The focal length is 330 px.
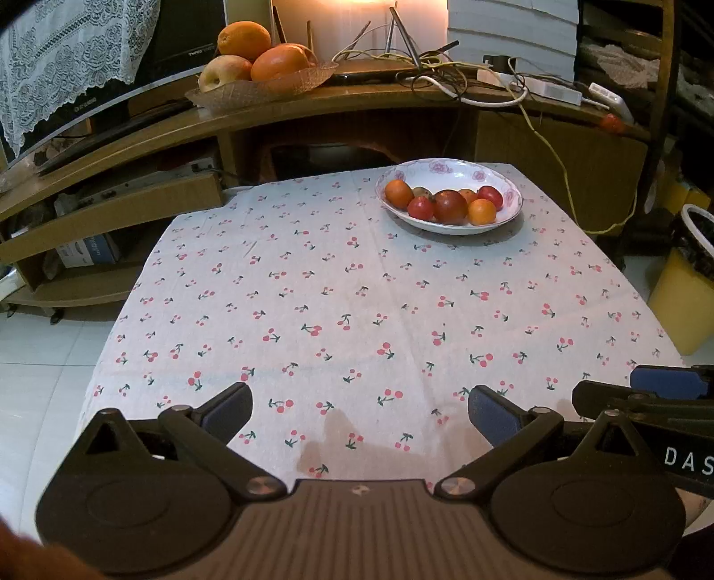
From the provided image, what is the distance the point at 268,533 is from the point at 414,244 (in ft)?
1.112

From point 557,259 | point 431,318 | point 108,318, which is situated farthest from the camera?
point 108,318

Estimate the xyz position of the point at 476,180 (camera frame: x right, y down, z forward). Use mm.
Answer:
(164, -180, 423)

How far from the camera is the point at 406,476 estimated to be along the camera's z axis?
0.631ft

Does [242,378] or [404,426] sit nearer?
[404,426]

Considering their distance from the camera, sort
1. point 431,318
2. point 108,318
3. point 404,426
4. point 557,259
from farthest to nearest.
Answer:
point 108,318
point 557,259
point 431,318
point 404,426

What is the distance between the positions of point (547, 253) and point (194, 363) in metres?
0.381

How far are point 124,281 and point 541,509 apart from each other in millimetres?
761

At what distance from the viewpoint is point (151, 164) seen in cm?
46.1

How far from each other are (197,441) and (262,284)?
269mm

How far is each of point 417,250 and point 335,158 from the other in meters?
0.316

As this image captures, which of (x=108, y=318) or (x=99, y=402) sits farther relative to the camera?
(x=108, y=318)

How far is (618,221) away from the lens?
576 mm

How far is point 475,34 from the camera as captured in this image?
573 mm

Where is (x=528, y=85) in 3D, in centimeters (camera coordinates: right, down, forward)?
(36.4, -48.3, 52.8)

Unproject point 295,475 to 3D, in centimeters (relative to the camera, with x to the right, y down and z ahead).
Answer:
(-4.2, 10.9, 19.6)

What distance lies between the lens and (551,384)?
0.738 feet

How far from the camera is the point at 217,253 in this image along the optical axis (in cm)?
37.3

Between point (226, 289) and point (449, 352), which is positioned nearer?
point (449, 352)

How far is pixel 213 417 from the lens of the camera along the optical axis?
10.3 centimetres

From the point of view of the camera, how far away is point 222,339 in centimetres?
28.2

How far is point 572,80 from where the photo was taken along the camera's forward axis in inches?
24.83

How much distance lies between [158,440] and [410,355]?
0.675 ft
